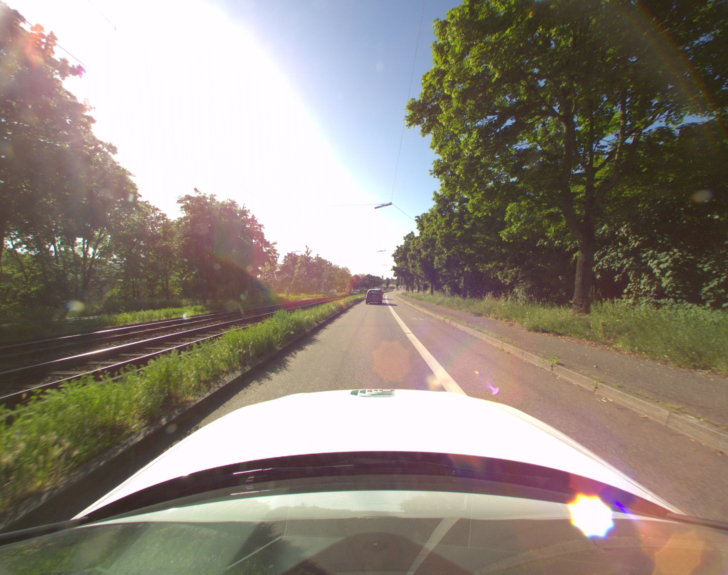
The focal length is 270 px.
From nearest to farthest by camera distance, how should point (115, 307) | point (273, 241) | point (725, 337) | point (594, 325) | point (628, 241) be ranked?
point (725, 337) < point (594, 325) < point (628, 241) < point (115, 307) < point (273, 241)

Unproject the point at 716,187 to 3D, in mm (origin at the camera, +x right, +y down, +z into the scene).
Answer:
(11146, -3104, 8747)

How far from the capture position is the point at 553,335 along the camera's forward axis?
7565mm

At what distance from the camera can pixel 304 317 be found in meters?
8.98

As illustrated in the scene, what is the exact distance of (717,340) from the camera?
526 centimetres

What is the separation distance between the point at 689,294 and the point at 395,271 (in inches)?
1392

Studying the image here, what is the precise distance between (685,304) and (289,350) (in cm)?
1281

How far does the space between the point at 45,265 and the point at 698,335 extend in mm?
34218

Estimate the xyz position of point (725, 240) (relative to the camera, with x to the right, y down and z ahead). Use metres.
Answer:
(9.00, -1.12, 6.88)

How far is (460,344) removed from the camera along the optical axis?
7.40m

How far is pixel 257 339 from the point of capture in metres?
5.90

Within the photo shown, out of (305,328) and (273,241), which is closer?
(305,328)

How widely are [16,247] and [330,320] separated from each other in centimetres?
2651

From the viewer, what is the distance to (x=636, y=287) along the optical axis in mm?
10666

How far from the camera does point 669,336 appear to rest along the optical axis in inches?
207

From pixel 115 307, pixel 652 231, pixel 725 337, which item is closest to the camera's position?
pixel 725 337

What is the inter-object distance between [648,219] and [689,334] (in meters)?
7.11

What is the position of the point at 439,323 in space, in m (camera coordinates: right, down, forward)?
(3.12, 1.63, 12.11)

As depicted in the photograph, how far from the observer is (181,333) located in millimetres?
8598

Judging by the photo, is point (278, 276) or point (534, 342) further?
point (278, 276)

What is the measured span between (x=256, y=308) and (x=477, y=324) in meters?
16.5

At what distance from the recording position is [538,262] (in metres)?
14.9

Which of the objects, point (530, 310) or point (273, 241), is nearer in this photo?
point (530, 310)
